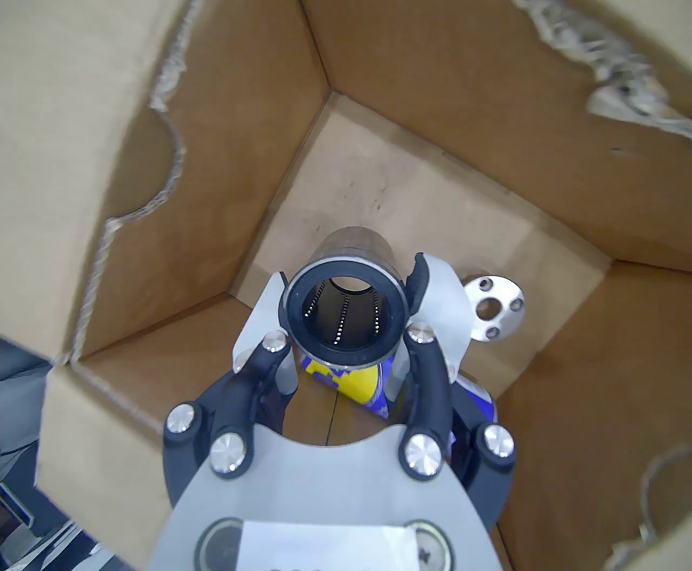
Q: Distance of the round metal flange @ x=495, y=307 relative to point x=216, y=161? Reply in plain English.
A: They're about 230 mm apart.
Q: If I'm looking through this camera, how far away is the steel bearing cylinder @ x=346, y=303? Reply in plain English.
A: Its depth is about 144 mm.
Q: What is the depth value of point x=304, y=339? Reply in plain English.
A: It's about 100 mm away.
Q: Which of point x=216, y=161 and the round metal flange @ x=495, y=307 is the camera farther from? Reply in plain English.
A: The round metal flange @ x=495, y=307 is deeper.
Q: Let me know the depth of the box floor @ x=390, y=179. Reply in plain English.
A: It's roughly 225 mm from the lens.
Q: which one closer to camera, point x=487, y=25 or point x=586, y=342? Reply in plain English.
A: The nearer one is point x=487, y=25.
